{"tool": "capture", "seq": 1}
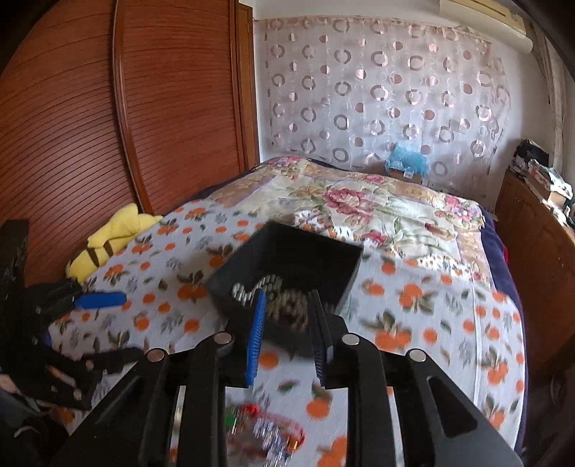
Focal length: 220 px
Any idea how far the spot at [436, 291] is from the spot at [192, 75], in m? Best guess: 1.189 meters.
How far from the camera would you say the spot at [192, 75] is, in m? Close to 0.756 meters.
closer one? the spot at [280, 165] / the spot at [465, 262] It's the spot at [465, 262].
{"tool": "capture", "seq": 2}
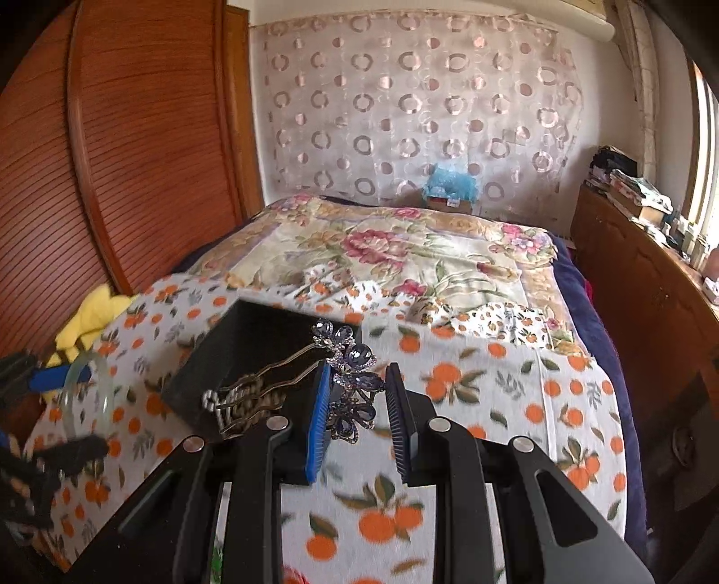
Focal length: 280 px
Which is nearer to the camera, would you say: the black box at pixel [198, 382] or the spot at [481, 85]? The black box at pixel [198, 382] is closer.
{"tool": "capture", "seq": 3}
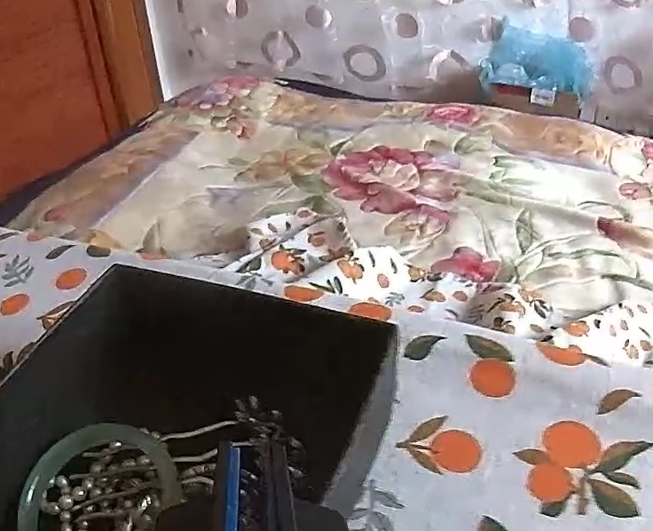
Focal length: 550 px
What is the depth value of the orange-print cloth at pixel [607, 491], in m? Close to 0.188 meters.
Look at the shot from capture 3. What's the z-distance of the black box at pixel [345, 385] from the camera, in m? Its depth is about 0.199 meters.
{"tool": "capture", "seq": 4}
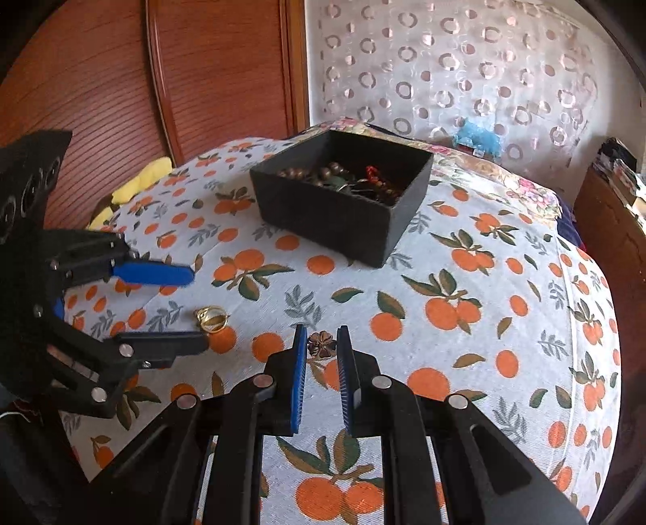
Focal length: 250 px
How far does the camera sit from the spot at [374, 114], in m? That's 1.756 meters.
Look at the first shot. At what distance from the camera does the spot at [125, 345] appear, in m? I'd say 0.198 meters.
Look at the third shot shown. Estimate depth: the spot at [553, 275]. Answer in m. Maybe 0.753 meters.
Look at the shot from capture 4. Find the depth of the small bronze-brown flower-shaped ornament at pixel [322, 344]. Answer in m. Roughly 0.120 meters from the viewpoint.
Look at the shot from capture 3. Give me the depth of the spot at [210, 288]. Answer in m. I'd say 0.209 meters.
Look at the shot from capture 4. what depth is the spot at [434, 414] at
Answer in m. Approximately 0.065 meters.
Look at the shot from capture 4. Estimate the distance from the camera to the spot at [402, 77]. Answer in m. Approximately 1.399 meters.
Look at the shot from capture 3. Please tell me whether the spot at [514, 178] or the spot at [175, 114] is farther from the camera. The spot at [175, 114] is the farther one.
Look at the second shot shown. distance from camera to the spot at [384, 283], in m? Roughly 0.838 meters.
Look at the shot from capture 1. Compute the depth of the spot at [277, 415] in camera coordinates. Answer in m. 0.154 meters from the camera.
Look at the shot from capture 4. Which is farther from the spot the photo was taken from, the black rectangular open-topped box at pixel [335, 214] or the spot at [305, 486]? The black rectangular open-topped box at pixel [335, 214].
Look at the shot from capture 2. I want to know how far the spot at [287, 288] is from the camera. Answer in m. Its depth is about 0.809 meters.
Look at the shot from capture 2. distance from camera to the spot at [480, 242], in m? It's 1.054 meters away.
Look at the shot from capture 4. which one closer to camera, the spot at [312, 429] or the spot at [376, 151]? The spot at [312, 429].
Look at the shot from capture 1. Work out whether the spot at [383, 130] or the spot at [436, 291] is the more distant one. Farther: the spot at [383, 130]
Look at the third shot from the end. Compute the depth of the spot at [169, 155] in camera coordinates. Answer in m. I'd estimate 0.739 meters.
